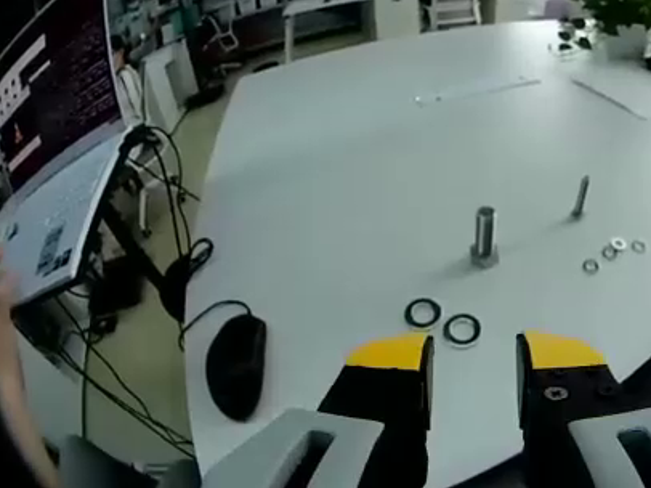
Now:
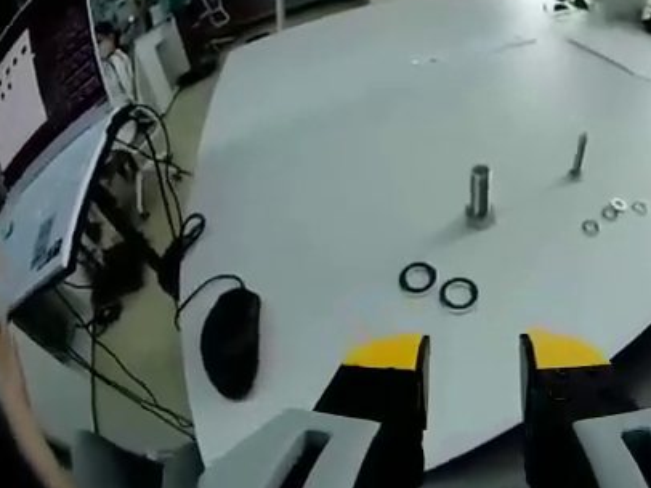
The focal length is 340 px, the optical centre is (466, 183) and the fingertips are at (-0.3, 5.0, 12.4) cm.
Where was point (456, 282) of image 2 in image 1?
[460, 318]
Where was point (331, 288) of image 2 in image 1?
[336, 318]
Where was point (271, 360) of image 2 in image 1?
[275, 384]
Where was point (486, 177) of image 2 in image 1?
[491, 218]
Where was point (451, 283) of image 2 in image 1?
[455, 319]
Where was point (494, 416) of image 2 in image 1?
[495, 445]
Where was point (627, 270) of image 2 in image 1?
[626, 307]
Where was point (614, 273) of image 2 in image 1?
[614, 310]
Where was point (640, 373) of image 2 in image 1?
[638, 398]
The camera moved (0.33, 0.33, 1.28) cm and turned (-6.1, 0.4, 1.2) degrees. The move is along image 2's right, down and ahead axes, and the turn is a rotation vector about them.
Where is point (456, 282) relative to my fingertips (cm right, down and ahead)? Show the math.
Same point in image 1: (460, 318)
Lens distortion: small
Corrected for the turn = (460, 318) rotated by (6.1, -0.4, -1.2) degrees = (460, 278)
Shift in x = 460 - 456 = 4 px, too small to triangulate
Depth by eye ~ 31.0 cm
Right of the camera ~ -0.9 cm
Down from the camera ~ 9.4 cm
Offset = (right, down, depth) - fingertips = (-0.9, 9.4, 31.0) - (-0.3, 5.0, 12.4) = (-0.6, 4.4, 18.6) cm
Between the fingers? no
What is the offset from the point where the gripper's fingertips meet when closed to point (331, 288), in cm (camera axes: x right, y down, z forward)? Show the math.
Same point in image 1: (336, 318)
Lens distortion: too large to triangulate
Depth by eye ~ 30.4 cm
Right of the camera ~ -13.3 cm
Down from the camera ~ 10.3 cm
Offset = (right, down, depth) - fingertips = (-13.3, 10.3, 30.4) - (-0.3, 5.0, 12.4) = (-13.0, 5.3, 18.0) cm
Between the fingers? no
